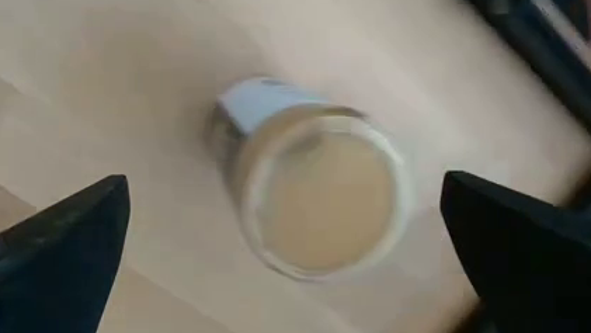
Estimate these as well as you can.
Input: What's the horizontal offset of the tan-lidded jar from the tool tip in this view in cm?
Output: Right: 1.5 cm
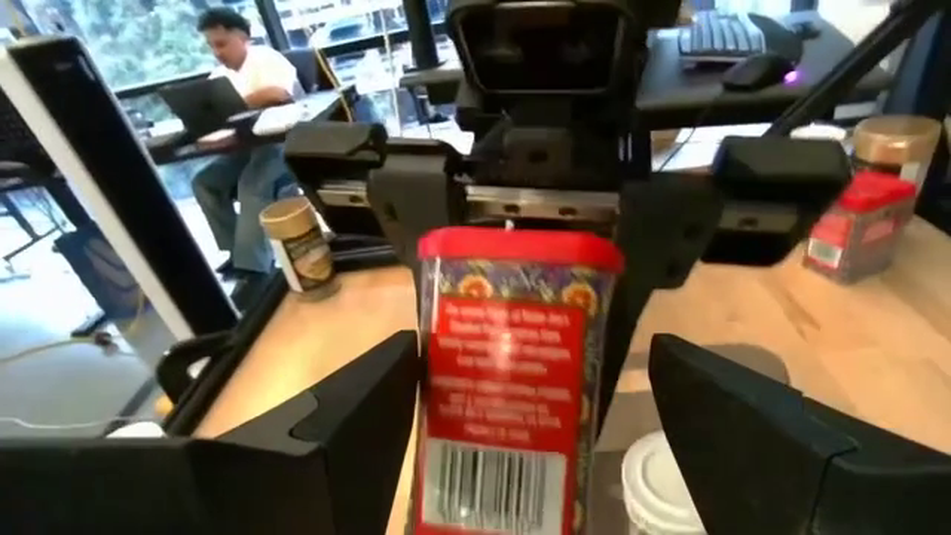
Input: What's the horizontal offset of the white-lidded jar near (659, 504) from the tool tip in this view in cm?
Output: Right: 6.0 cm
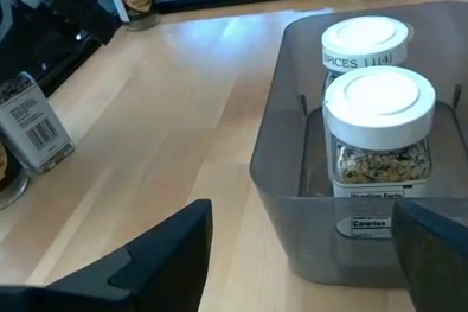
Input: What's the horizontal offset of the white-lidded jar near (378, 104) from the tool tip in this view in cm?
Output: Right: 3.9 cm
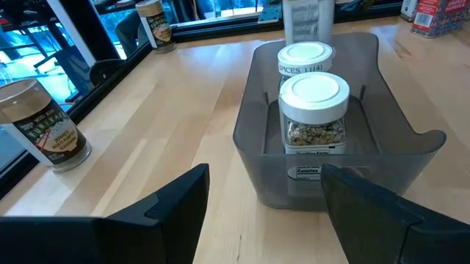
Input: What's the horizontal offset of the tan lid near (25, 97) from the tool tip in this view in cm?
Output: Left: 24.0 cm
